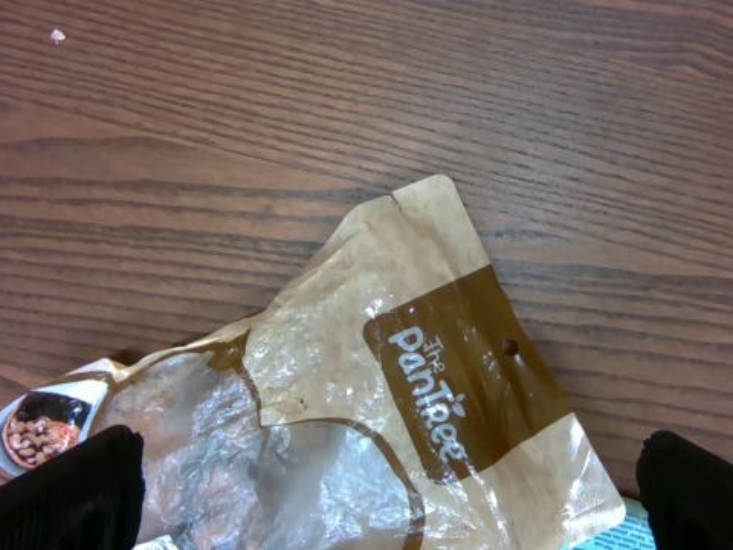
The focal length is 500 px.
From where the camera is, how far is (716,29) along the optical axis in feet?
0.631

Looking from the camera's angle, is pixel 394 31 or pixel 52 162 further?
pixel 52 162

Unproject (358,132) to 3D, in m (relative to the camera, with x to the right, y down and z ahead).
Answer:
(-0.003, -0.062, 0.215)

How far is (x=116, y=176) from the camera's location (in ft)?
0.759

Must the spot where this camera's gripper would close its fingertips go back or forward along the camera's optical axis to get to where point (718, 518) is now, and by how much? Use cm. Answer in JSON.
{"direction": "back", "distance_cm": 2.5}

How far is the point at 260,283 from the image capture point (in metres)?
0.225

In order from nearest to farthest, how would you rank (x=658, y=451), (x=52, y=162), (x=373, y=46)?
(x=658, y=451) → (x=373, y=46) → (x=52, y=162)

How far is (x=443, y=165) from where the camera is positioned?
0.693 ft

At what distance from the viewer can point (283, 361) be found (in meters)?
0.190

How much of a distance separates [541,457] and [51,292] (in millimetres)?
229

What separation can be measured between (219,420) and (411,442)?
7.4 centimetres

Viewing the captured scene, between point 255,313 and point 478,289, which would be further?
point 255,313

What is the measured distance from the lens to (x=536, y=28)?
202 millimetres

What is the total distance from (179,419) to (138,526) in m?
0.106

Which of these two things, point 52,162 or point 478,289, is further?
point 52,162

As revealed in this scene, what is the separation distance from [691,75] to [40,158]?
28.8cm

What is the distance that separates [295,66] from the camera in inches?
8.55

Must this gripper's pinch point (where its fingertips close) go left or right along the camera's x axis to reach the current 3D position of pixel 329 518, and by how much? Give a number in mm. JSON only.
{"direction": "left", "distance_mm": 22}

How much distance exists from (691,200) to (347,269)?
0.482 feet

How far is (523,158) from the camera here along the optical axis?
20.6 cm

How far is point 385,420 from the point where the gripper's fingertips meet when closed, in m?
0.101

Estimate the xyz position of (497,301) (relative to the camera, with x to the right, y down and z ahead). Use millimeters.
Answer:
(53, 11, 198)

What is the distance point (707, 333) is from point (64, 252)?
288 mm

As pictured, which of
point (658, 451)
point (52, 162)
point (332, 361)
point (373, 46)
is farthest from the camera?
point (52, 162)

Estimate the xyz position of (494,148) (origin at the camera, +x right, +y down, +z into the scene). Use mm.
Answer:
(55, -54, 208)

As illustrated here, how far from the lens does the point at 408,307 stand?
18.8 centimetres

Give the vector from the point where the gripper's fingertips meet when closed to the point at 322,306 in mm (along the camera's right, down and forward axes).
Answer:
(-23, -23, 95)
